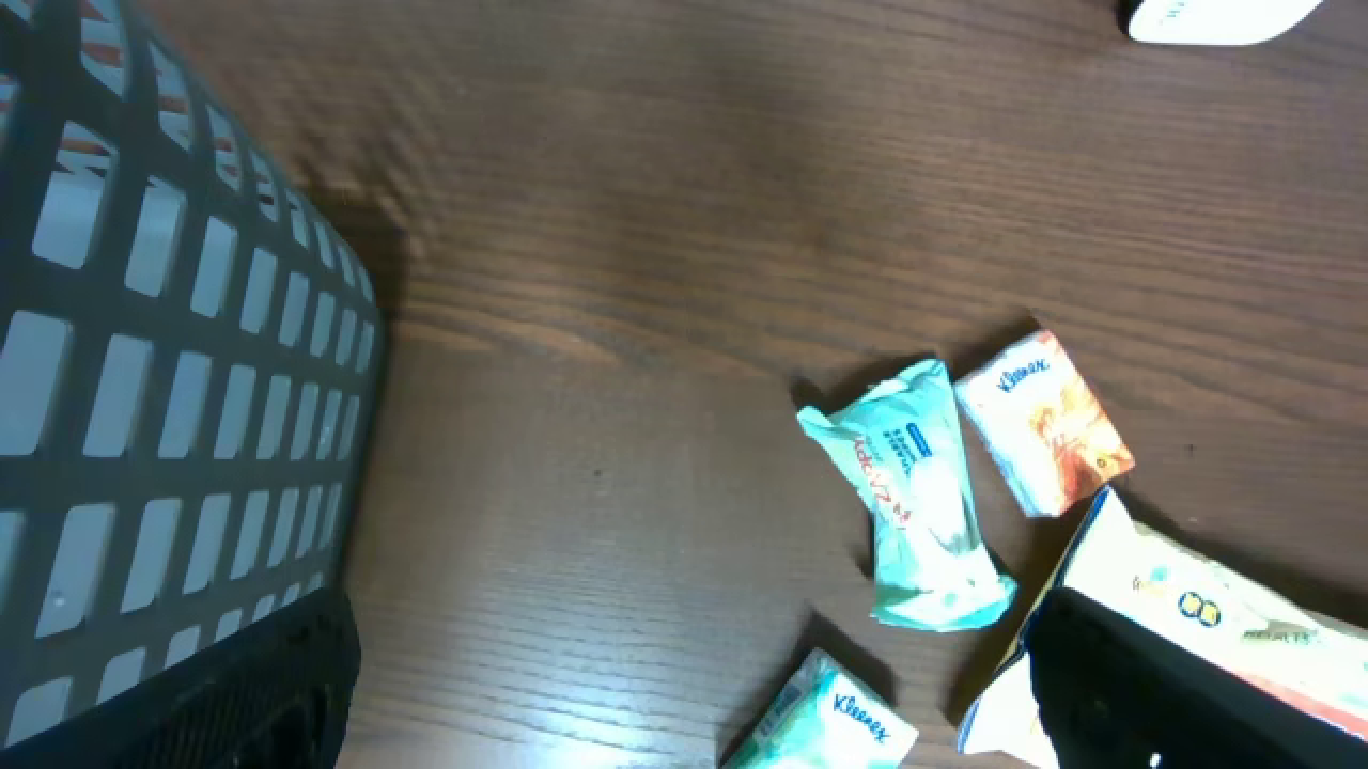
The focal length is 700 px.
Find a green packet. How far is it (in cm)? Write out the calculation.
Pixel: (890, 438)
Edges: (871, 390), (962, 629)
Size in pixels = sqrt((962 - 871)^2 + (629 - 390)^2) = 256 px
Actual size: about 11.1 cm
Distance = focal length * actual size / size in pixels = 700 * 11.1 / 256 = 30.4 cm
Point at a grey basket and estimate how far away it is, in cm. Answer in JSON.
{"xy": [193, 334], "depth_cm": 16.9}
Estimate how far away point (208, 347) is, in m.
0.175
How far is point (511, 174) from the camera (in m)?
0.354
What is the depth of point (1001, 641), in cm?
33.0
